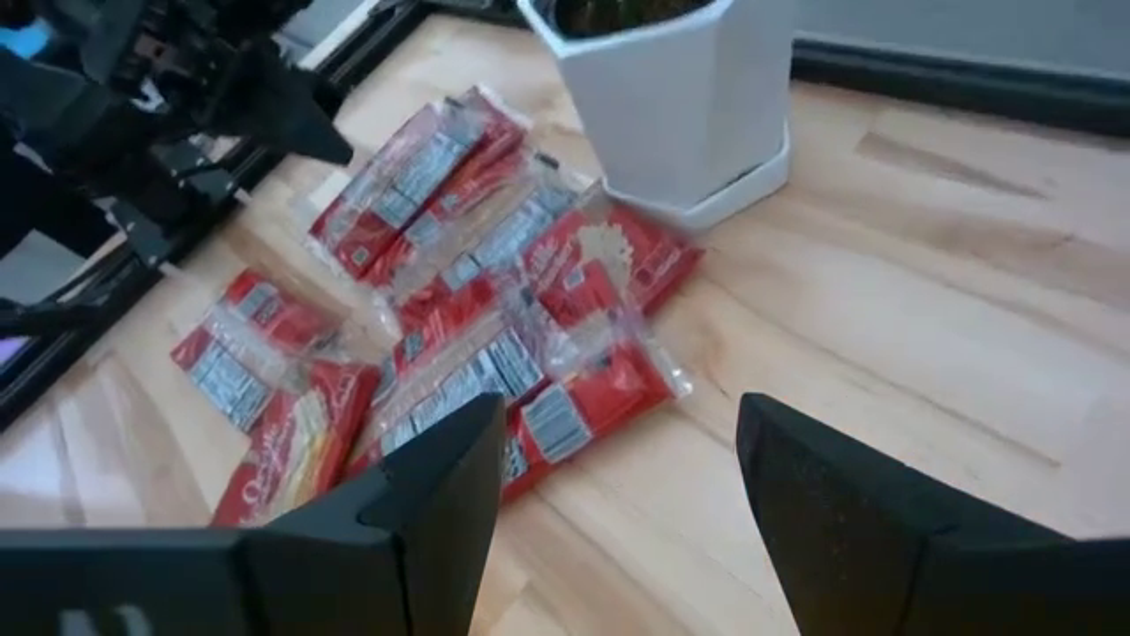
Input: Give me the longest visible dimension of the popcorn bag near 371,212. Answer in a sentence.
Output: The length of the popcorn bag near 371,212 is about 17.6 cm.
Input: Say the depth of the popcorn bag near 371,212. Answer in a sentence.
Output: From the viewpoint of this photo, the popcorn bag near 371,212 is 46.6 cm away.
